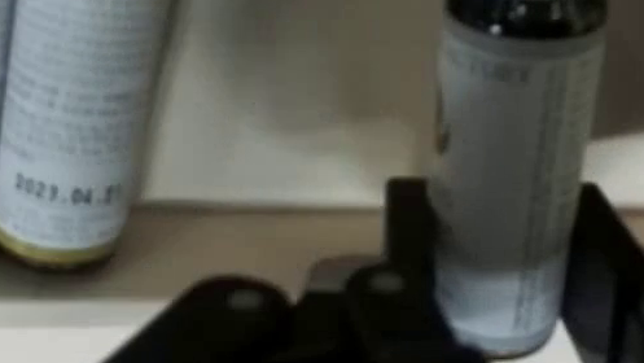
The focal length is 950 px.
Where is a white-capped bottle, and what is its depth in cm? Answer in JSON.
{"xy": [524, 96], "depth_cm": 13.8}
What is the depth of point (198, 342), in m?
0.112
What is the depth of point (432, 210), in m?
0.154
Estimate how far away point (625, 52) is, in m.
0.178
